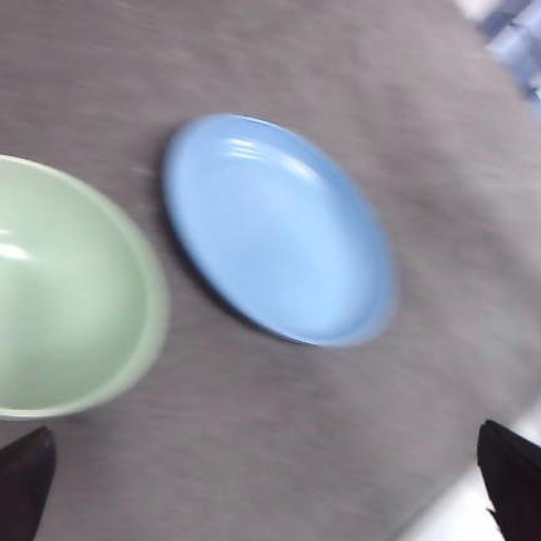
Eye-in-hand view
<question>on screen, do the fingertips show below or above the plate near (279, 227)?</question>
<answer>In the frame, the fingertips are below the plate near (279, 227).</answer>
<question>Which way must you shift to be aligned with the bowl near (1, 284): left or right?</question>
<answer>Left, that's it.</answer>
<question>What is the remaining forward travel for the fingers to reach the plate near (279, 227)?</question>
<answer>Still 34.7 centimetres.</answer>
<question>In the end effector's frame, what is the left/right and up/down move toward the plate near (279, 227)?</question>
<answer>Move the gripper 0.7 centimetres to the right and 3.3 centimetres down.</answer>
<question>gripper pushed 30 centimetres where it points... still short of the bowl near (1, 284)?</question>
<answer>no</answer>
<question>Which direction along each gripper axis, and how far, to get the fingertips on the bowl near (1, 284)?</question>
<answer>In the end effector's own frame, reaching the bowl near (1, 284) takes a move of 14.7 centimetres to the left, 2.9 centimetres down and 19.3 centimetres forward.</answer>
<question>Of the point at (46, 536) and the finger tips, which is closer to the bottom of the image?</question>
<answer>The point at (46, 536) is nearer the bottom of the image than the finger tips.</answer>
